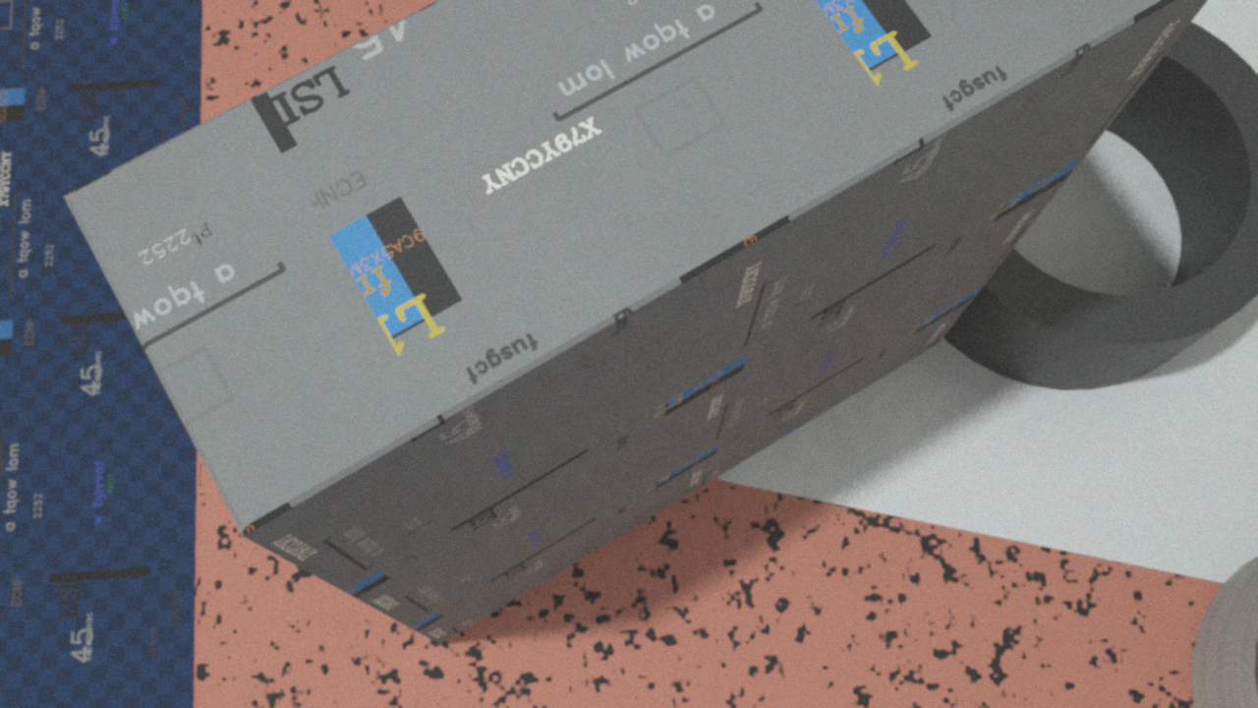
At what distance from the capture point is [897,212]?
8.99 inches

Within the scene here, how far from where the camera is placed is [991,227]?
0.942ft

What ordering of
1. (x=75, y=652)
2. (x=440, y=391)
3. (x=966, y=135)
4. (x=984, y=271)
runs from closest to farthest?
(x=440, y=391) < (x=966, y=135) < (x=984, y=271) < (x=75, y=652)

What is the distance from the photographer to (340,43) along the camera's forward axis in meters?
0.434

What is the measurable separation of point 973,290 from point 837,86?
16.3 centimetres

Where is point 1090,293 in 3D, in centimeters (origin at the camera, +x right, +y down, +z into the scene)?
(12.3, -1.6, 36.0)

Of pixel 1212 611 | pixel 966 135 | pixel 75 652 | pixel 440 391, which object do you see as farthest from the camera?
pixel 75 652

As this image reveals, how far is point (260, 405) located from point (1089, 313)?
0.244 metres

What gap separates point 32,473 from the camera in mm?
1350

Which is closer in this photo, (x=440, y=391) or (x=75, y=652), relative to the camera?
(x=440, y=391)

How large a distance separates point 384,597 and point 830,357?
0.387 ft

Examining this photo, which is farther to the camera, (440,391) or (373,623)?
(373,623)

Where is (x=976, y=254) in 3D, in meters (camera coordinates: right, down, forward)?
(0.079, -0.023, 0.306)

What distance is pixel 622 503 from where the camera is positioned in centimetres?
34.0

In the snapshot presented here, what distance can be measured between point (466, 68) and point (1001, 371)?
24.4cm

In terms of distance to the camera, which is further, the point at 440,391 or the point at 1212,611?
the point at 1212,611

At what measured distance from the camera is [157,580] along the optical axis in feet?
4.333

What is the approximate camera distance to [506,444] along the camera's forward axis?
220mm

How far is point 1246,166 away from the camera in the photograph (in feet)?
1.221

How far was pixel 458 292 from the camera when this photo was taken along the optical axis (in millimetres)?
192

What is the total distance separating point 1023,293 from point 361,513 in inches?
8.48

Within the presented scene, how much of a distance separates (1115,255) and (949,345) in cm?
6.0

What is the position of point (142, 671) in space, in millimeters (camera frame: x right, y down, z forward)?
(-468, 305, 1297)
